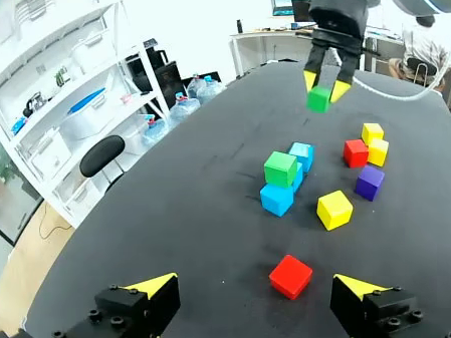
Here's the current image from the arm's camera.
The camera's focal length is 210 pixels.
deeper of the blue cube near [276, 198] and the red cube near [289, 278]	The blue cube
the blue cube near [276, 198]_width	3.9 cm
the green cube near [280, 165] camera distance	23.6 cm
